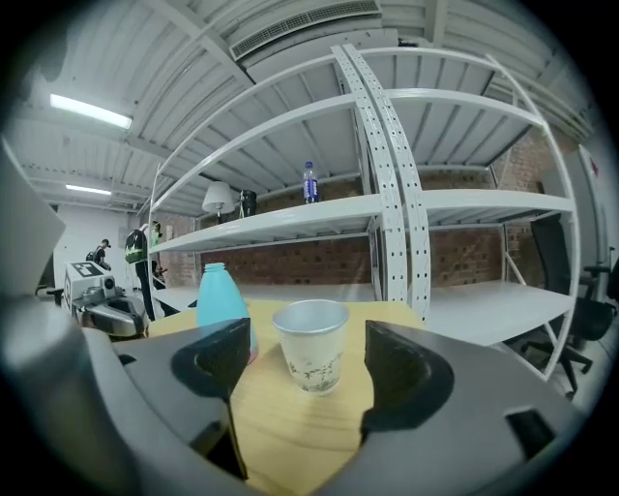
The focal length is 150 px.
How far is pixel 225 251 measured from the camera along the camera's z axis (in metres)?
1.484

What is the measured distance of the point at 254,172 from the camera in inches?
34.61

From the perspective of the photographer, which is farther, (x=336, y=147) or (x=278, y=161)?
(x=278, y=161)

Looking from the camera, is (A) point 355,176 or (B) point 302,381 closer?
(B) point 302,381

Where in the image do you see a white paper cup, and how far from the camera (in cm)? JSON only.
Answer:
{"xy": [311, 344], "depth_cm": 10.7}

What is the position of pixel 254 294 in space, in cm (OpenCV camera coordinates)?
(-34.5, 30.9, 95.5)

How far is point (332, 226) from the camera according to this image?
653mm

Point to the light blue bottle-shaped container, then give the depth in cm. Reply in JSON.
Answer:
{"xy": [225, 305], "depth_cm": 16.4}

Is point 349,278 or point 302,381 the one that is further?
point 349,278

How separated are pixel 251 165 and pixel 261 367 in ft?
3.078

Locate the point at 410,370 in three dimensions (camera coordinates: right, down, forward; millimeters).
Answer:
(45, 51, 44)

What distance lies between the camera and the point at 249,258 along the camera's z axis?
1348 millimetres

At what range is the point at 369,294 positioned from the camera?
0.720m

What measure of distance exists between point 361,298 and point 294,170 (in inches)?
33.62

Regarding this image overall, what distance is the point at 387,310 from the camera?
300 millimetres

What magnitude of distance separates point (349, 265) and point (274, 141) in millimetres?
869

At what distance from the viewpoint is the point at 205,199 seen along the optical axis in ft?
2.665

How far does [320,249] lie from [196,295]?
100.3 cm

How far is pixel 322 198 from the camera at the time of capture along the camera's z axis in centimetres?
107.8
